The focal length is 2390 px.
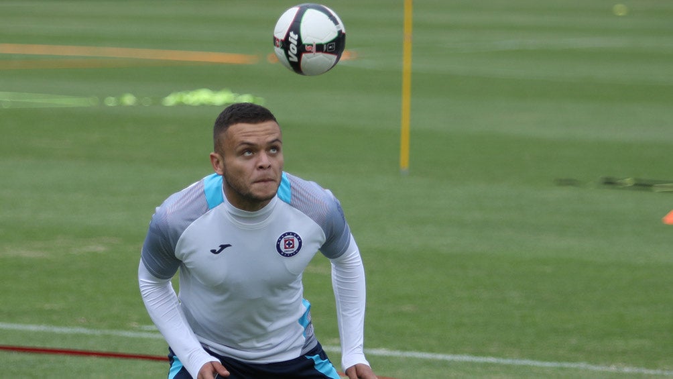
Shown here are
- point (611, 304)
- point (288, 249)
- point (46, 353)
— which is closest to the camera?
point (288, 249)

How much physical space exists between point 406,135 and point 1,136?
8.39 meters

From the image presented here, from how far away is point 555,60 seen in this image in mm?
61937

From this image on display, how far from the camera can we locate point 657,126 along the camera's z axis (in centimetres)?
4044

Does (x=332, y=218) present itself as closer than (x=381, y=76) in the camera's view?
Yes

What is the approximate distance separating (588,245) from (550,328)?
18.0ft

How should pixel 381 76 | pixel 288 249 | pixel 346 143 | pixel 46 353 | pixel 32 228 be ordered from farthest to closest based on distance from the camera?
pixel 381 76 > pixel 346 143 > pixel 32 228 > pixel 46 353 > pixel 288 249

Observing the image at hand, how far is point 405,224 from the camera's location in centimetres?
2594

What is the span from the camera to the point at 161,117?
4191 centimetres

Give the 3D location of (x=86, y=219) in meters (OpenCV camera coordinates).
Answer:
(-2.71, 0.32, 25.97)

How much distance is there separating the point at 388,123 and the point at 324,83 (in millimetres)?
11090

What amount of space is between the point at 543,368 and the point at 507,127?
23.5 metres

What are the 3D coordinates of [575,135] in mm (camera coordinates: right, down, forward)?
(3833, -860, 38406)

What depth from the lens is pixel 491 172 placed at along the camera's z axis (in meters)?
32.1

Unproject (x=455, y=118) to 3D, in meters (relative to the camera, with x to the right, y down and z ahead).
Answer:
(2.09, -1.25, 42.06)

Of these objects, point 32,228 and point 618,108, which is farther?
point 618,108

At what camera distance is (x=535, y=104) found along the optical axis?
45531mm

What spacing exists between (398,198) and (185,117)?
13668mm

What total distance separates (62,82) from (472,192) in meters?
24.4

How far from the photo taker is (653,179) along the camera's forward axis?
31000 millimetres

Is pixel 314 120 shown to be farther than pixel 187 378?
Yes

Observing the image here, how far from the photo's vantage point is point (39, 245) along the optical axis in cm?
2373

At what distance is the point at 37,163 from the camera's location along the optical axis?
32.7m
